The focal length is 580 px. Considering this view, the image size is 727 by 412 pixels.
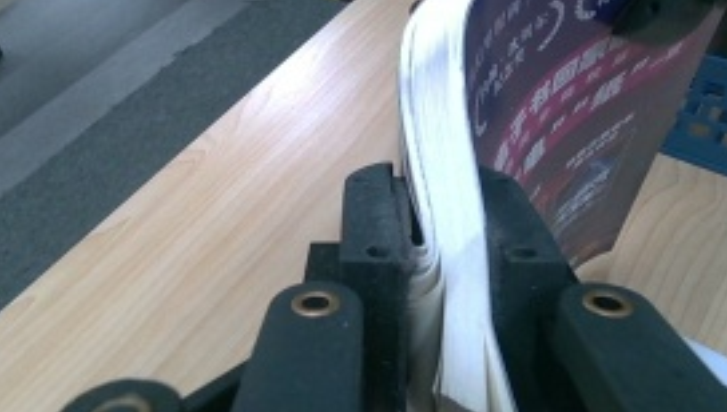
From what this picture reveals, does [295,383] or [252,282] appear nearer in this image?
[295,383]

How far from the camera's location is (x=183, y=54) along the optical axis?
1.608m

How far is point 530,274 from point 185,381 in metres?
0.335

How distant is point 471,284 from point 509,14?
2.19 inches

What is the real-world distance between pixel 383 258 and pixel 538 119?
9.4 centimetres

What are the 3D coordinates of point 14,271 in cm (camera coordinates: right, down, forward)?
(-74.0, 13.9, 123.7)

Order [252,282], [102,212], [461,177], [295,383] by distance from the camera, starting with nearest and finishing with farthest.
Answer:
[295,383] < [461,177] < [252,282] < [102,212]

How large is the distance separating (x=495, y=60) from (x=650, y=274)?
11.74 inches

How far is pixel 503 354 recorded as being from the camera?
0.079 metres

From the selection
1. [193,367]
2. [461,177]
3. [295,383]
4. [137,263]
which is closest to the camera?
[295,383]

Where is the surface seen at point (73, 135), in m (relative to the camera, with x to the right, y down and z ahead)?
(-0.739, -0.181, 1.472)

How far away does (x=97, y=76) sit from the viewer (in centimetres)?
160.9

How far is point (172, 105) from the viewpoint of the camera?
148.0 cm

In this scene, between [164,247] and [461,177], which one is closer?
[461,177]

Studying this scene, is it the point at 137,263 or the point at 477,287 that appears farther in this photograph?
the point at 137,263

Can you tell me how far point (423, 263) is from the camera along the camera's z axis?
0.080m

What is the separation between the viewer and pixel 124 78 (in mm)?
1583

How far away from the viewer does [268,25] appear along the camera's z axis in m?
1.624

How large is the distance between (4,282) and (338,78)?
41.61 inches

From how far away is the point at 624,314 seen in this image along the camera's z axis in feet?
0.220

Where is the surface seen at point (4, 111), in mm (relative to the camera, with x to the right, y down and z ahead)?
(-990, -262, 1585)

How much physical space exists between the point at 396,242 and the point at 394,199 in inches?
0.54

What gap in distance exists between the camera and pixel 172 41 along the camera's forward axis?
1659mm
